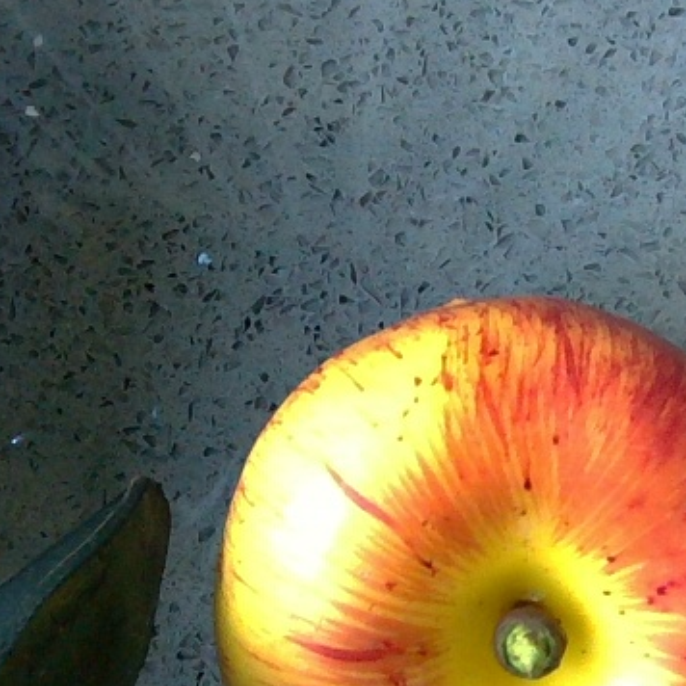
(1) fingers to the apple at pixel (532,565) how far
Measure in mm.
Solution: 28 mm
